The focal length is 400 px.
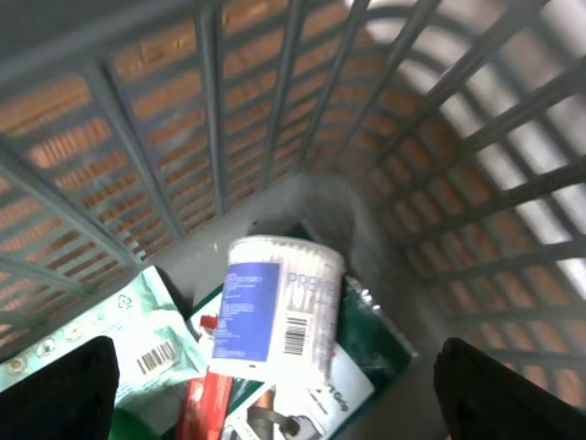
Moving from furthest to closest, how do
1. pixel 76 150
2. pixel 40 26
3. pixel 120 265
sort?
pixel 120 265
pixel 76 150
pixel 40 26

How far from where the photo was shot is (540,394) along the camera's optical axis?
0.068 m

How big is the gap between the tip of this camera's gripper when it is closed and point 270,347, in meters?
0.137

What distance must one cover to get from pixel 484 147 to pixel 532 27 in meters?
0.063

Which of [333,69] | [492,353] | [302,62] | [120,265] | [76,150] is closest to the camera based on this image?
[76,150]

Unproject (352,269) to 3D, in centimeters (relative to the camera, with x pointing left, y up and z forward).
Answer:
(-4.8, -4.0, 32.8)

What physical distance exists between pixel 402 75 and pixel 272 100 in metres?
0.078

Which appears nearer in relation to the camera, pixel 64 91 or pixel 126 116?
pixel 64 91

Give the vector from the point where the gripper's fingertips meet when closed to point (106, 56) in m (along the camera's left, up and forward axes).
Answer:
(0.044, 0.077, 0.008)

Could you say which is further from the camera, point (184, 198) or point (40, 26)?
point (184, 198)

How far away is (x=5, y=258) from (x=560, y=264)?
266 mm

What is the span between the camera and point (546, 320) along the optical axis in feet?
0.785

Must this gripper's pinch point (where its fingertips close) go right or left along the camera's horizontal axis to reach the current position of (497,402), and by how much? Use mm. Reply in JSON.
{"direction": "right", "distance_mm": 42}

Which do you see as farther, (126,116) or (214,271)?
(214,271)

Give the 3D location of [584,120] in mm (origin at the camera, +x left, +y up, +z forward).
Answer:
(-121, 42, 170)

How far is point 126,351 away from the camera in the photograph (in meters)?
0.259

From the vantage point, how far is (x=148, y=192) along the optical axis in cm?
18.9

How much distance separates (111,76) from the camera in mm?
110

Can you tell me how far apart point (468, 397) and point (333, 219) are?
0.256 metres

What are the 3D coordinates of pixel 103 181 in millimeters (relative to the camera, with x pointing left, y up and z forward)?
(76, 15, 155)

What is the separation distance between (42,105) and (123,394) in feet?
0.687

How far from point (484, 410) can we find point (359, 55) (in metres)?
0.172

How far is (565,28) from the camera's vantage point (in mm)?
158

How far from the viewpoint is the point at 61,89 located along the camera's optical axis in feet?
0.337

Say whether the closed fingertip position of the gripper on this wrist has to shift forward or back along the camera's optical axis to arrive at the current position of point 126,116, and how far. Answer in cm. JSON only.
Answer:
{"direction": "forward", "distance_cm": 3.5}

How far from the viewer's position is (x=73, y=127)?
0.387 feet

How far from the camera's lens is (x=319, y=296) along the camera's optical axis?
0.801 ft
